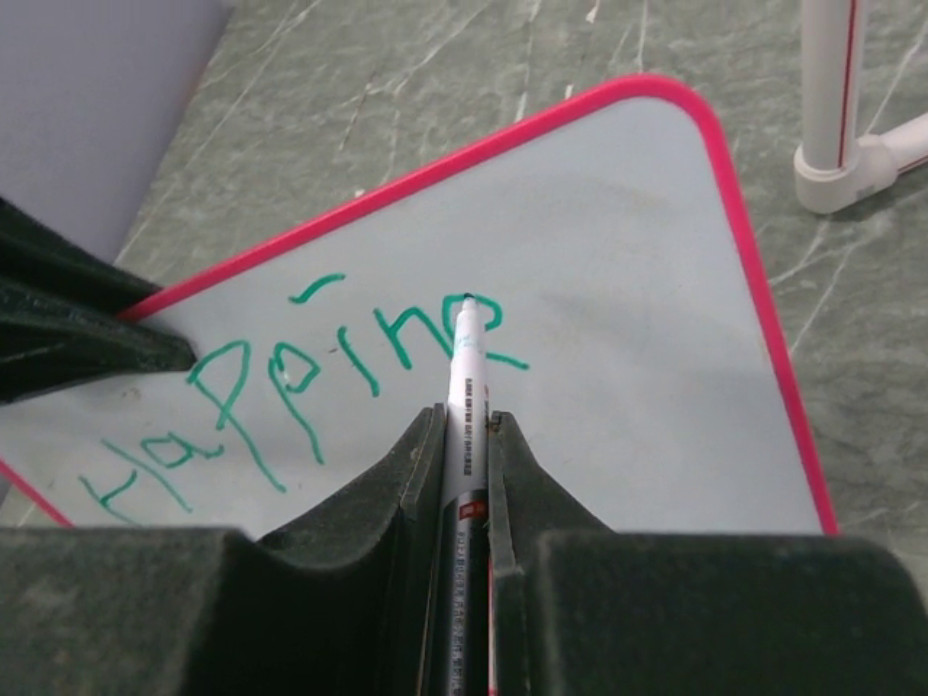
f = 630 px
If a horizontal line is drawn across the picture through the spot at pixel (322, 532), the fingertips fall above it.
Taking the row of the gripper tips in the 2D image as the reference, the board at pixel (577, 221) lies above it.
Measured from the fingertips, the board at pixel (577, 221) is 3.2 in away.
